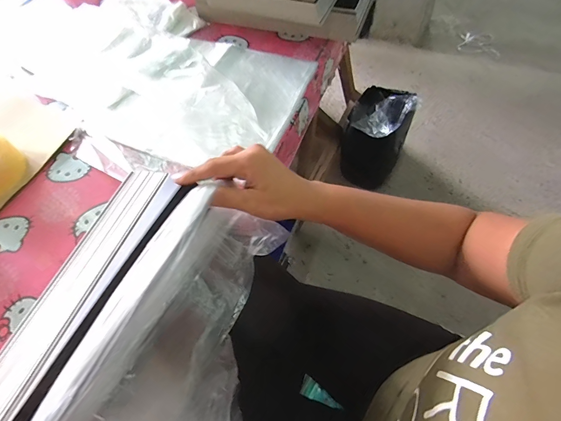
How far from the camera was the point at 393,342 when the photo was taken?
1.885 ft

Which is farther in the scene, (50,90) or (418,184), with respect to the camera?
(418,184)

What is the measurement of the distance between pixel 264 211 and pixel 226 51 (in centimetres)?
53.1

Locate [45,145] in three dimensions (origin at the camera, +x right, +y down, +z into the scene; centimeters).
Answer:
(-43.5, -12.1, 60.0)

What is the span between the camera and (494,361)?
0.782ft

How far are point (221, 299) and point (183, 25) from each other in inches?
26.75

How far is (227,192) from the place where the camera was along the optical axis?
295mm

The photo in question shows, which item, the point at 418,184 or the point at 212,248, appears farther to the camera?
the point at 418,184

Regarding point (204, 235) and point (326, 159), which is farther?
point (326, 159)

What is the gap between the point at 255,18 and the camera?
2.293ft

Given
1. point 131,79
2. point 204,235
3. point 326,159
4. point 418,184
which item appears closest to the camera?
point 204,235

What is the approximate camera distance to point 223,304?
0.318m

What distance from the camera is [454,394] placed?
0.812 ft

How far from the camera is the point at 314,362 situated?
592 millimetres

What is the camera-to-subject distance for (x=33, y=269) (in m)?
0.489

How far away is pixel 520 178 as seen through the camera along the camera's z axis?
4.890ft

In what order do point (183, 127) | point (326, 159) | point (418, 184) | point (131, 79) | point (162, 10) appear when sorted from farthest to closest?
1. point (418, 184)
2. point (326, 159)
3. point (162, 10)
4. point (131, 79)
5. point (183, 127)

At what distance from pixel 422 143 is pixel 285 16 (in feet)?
3.759

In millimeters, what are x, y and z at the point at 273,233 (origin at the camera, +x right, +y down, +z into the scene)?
(-7, 26, 359)

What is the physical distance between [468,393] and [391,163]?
122.7cm

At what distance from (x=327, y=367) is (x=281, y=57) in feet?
2.005

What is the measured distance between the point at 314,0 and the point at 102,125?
456mm

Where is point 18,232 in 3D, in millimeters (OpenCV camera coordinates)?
(-423, 35, 522)
